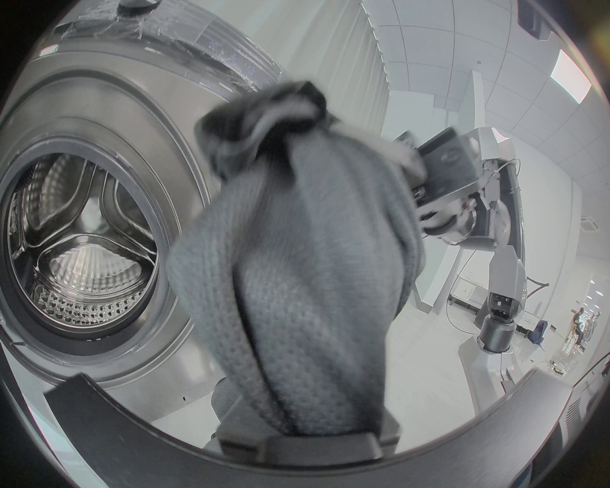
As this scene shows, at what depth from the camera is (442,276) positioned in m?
1.247

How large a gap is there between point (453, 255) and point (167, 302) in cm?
181.6

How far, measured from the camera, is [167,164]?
0.153 meters

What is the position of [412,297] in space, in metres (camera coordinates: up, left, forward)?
(-0.590, -1.182, 1.575)

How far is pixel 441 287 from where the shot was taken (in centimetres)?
126.1

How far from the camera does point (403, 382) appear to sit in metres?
0.556

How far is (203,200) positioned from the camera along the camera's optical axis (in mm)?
209

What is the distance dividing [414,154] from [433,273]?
1753 millimetres

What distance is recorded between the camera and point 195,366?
27.8 centimetres

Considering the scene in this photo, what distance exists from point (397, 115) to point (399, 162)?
277.1 cm

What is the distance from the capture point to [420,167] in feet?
0.297

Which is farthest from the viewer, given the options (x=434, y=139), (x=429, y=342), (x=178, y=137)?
(x=429, y=342)

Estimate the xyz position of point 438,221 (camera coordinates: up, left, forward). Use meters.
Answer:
(0.020, -0.118, 0.121)

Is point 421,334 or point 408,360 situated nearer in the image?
point 408,360

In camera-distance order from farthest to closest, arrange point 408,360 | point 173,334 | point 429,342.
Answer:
point 429,342, point 408,360, point 173,334

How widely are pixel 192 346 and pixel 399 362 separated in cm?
95.3

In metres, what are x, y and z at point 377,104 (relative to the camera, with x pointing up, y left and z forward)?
(1.667, -0.869, 1.495)

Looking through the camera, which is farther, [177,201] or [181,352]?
[181,352]

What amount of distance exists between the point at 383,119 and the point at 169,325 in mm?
2763

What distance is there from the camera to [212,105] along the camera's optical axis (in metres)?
0.155

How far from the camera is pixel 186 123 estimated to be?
5.65 inches

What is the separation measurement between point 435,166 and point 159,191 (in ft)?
0.934

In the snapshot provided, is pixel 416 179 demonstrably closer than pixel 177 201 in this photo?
Yes
